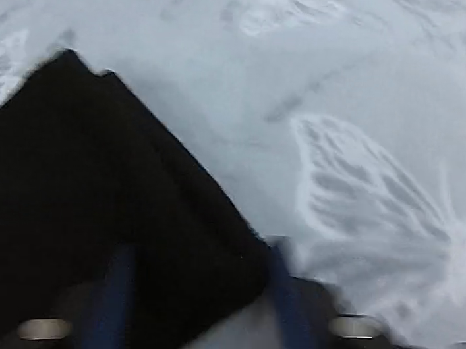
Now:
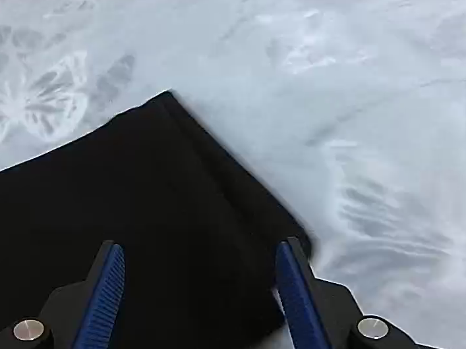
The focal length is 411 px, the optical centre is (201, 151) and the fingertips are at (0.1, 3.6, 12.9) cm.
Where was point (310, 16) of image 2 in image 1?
out of view
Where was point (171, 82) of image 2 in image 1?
[114, 58]
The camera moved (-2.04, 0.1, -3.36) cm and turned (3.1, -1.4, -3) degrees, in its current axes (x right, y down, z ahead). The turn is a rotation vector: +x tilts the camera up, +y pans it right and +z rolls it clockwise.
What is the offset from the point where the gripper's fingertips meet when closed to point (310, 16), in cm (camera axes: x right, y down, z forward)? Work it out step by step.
Match in image 1: out of view, so can't triangulate
Depth by eye ≈ 26.5 cm
Right of the camera ≈ 7.5 cm
Down from the camera ≈ -9.3 cm
From the fingertips = (right, down, depth) − fingertips = (7.5, -9.3, 26.5) − (0.1, 3.6, 12.9) = (7.4, -12.9, 13.6) cm
Between the fingers? no
